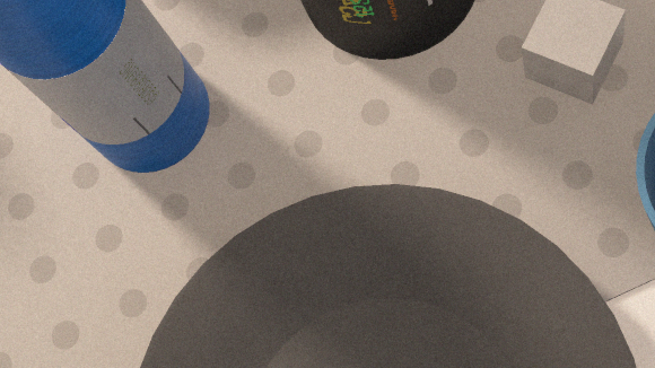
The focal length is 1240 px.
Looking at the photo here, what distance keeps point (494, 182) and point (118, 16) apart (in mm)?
185

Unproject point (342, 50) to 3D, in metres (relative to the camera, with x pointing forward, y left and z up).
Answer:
(0.593, -0.007, 0.064)

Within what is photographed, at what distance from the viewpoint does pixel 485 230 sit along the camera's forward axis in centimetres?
53.0

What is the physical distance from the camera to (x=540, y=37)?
538 mm

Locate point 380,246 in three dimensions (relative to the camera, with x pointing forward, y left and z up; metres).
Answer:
(0.545, -0.023, -0.028)

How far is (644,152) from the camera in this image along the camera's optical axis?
468mm

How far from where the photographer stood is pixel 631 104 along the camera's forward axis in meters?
0.56

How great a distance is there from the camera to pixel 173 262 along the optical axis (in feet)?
1.89

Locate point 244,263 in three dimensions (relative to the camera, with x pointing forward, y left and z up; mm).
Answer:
(548, 37, -35)

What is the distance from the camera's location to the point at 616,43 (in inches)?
21.60

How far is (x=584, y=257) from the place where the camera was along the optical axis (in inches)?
21.20

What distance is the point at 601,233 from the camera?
54.0cm

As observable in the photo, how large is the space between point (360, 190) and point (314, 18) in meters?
0.09

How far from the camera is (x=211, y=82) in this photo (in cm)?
60.1
